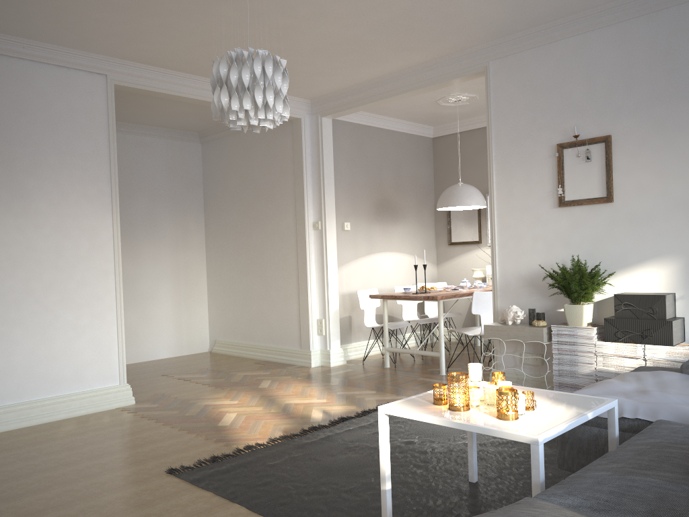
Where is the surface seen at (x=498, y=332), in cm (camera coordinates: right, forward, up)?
(116, 450, -48)

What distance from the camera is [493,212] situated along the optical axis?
4831mm

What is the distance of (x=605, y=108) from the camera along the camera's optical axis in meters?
4.18

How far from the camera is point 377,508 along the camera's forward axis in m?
2.66

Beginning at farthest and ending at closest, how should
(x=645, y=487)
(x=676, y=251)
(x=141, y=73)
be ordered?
1. (x=141, y=73)
2. (x=676, y=251)
3. (x=645, y=487)

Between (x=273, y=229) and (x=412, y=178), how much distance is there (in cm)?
199

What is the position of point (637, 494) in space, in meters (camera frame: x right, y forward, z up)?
(0.80, 1.63, -0.62)

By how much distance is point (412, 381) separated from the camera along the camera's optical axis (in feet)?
17.6

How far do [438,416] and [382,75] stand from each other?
3941 mm

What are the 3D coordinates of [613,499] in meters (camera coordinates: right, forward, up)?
(0.73, 1.62, -0.63)

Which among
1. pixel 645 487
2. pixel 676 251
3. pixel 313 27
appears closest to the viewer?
pixel 645 487

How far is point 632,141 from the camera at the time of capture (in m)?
4.06

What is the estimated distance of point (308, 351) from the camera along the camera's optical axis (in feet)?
20.7

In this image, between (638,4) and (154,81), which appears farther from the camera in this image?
(154,81)

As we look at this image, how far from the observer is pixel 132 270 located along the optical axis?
6.99m

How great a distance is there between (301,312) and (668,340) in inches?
143

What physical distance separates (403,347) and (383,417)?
442cm

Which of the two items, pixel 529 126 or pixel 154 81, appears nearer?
pixel 529 126

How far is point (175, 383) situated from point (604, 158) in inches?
165

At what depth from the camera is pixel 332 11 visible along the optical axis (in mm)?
4020

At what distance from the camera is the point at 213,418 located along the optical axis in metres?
4.33

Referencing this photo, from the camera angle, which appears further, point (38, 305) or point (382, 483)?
point (38, 305)

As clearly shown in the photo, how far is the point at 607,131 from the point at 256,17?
8.40 feet
